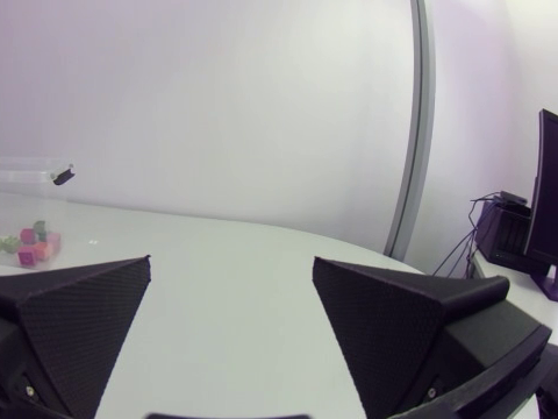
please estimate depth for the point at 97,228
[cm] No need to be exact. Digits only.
53
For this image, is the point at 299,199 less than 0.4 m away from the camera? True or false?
false
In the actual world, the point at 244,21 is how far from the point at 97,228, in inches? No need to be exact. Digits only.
28
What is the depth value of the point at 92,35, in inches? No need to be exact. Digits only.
21
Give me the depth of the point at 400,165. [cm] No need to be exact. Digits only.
92
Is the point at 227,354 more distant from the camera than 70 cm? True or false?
false
